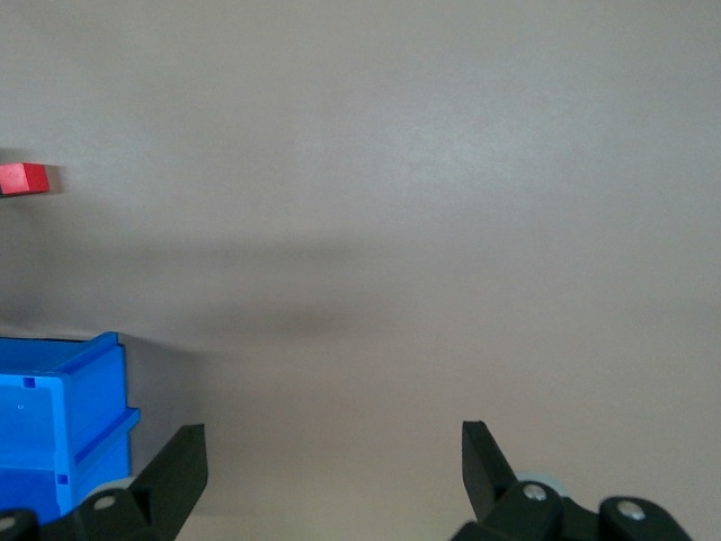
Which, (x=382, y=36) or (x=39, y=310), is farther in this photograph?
(x=39, y=310)

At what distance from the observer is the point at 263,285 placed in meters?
0.592

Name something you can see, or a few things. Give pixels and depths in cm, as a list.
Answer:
- red cube [23, 179]: 54.4 cm
- bin [62, 417]: 48.2 cm

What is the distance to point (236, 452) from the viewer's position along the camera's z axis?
64.2 centimetres

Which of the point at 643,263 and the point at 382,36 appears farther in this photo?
the point at 643,263

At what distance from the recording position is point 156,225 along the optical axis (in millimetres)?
583

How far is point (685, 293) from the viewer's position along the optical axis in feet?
1.861

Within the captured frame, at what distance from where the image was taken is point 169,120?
55.6cm

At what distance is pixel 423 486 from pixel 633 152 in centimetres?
53.6

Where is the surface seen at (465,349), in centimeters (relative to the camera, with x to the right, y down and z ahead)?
(14.0, 10.6, 59.6)

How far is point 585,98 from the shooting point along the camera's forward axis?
0.528m

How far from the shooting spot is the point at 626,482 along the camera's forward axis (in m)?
0.622

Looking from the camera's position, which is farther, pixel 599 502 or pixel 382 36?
pixel 599 502

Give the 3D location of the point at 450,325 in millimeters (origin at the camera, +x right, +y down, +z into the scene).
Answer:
(117, 72, 590)

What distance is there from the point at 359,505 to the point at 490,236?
1.441 ft

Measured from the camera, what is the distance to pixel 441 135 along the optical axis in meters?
0.544

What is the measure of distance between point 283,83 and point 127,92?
20.1cm

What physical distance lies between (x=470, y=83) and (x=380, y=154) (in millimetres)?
138
